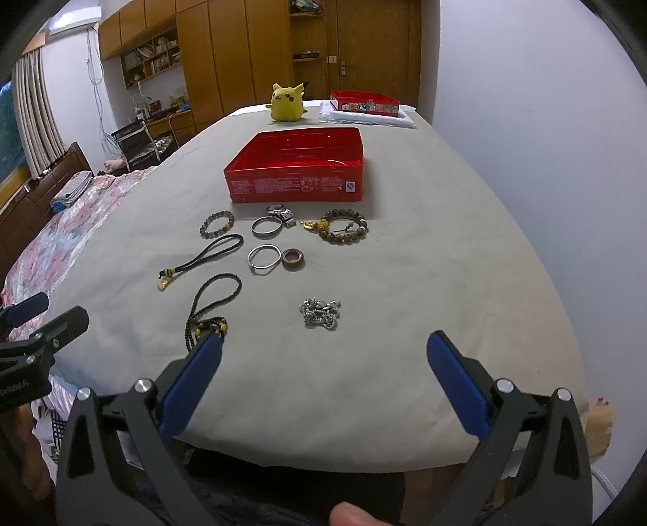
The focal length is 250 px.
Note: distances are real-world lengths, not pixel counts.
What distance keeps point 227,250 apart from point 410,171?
0.416 m

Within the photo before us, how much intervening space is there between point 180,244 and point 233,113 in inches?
43.08

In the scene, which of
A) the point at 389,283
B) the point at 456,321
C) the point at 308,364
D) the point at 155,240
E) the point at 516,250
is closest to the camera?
the point at 308,364

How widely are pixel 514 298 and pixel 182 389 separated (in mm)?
370

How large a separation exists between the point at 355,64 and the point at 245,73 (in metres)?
1.204

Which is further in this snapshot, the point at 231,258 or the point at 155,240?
the point at 155,240

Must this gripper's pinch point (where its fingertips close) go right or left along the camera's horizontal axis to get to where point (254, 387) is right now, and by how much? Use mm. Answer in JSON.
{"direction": "left", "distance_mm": 70}

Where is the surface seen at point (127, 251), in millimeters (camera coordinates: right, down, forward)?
(-377, -28, 365)

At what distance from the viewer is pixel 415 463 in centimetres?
16.1

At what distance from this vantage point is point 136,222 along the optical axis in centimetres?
43.1

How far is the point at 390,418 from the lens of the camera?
192 mm

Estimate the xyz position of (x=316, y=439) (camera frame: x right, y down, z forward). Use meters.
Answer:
(-0.008, 0.155, 0.183)

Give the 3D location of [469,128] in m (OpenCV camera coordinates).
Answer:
(1.004, -0.956, 1.320)

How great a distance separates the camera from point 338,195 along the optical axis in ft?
1.358

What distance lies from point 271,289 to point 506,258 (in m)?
0.358

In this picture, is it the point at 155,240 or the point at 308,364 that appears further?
the point at 155,240

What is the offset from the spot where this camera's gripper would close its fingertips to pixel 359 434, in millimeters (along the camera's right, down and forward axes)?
(30, 114, 54)

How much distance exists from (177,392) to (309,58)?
2525 millimetres

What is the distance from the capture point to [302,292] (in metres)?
0.293

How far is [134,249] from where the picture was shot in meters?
0.369

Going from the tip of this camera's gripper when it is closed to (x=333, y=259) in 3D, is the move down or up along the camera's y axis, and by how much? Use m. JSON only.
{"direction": "up", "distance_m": 0.045}

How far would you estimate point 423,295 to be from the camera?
0.928 feet

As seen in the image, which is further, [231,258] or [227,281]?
[231,258]

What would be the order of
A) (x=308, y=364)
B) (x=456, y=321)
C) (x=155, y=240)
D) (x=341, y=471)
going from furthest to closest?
1. (x=155, y=240)
2. (x=456, y=321)
3. (x=308, y=364)
4. (x=341, y=471)

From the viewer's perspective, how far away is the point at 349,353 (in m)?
0.238

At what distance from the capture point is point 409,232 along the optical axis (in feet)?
1.188

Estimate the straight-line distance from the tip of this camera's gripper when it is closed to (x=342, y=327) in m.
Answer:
0.135
